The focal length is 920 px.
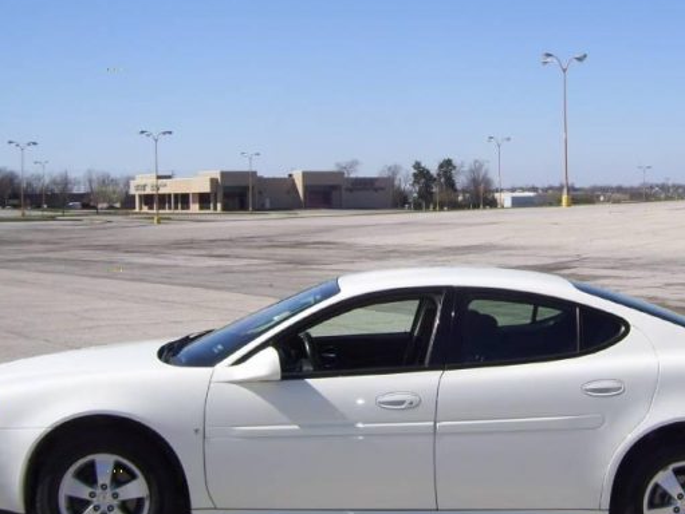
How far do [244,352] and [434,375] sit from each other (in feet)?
3.16

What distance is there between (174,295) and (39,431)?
45.0 ft

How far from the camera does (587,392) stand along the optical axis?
4.46 meters

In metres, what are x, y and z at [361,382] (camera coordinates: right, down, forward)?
(0.09, 0.61, 4.53)

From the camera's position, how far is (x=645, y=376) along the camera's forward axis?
4.49 metres

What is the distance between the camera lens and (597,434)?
4.44 m

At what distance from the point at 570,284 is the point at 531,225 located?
37.5m

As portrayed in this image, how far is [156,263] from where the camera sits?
2904 cm

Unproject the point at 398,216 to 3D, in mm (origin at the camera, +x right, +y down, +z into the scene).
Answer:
(3813, -2763, 62162)

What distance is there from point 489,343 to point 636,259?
2239 cm

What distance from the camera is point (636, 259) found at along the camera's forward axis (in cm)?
2575

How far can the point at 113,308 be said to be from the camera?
1586cm

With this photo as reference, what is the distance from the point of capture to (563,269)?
2278 centimetres

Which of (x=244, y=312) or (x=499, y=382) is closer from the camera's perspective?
(x=499, y=382)

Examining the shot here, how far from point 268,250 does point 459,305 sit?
29.3 metres

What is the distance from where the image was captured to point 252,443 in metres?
4.49

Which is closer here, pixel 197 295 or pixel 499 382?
pixel 499 382

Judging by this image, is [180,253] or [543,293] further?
[180,253]

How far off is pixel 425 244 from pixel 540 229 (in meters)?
6.63

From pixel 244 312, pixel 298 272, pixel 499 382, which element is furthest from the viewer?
pixel 298 272

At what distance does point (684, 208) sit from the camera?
162ft

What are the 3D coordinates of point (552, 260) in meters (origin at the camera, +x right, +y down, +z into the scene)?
(5.97, 0.10, 25.98)

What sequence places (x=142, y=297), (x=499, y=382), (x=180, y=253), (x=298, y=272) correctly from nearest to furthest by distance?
(x=499, y=382)
(x=142, y=297)
(x=298, y=272)
(x=180, y=253)
